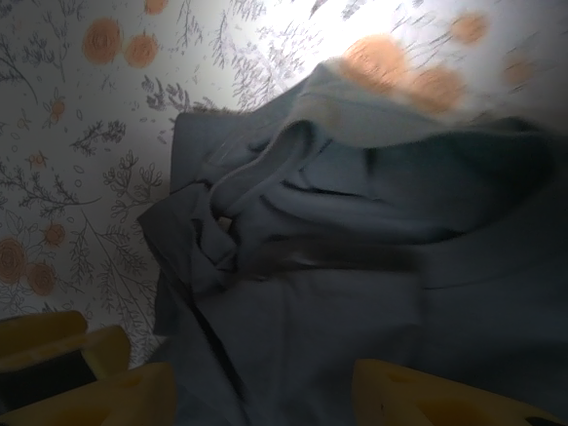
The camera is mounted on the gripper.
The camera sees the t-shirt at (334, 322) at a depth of 19.0 cm.
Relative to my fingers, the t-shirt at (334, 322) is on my right.
